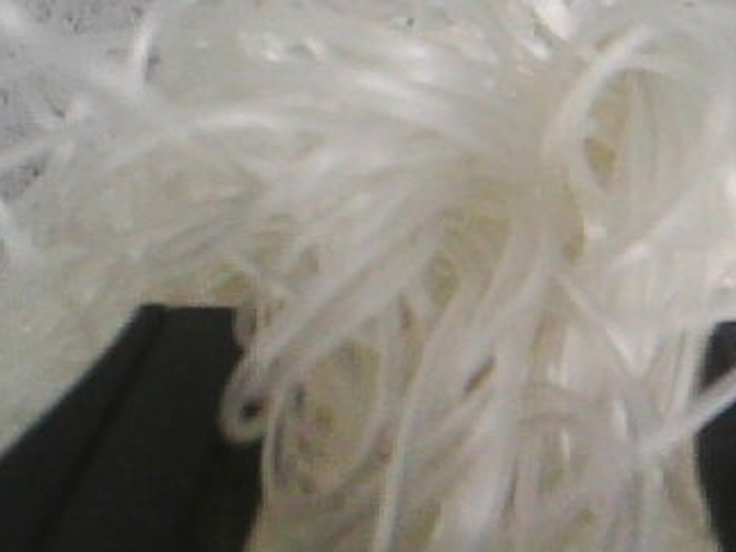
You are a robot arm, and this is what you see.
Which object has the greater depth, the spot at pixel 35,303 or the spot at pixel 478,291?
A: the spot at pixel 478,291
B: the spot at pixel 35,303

B

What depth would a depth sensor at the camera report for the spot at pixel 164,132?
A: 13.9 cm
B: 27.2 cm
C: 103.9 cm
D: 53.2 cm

A

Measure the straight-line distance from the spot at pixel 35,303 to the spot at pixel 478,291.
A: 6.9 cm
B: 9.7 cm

A

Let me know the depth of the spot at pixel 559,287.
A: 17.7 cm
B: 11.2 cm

B

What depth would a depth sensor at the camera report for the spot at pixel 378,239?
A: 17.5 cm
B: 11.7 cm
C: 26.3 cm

B

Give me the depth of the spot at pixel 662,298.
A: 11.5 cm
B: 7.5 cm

A

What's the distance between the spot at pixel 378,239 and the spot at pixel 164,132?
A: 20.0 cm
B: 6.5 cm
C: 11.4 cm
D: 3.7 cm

D

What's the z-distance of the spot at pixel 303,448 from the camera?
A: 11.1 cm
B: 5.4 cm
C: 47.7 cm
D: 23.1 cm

A

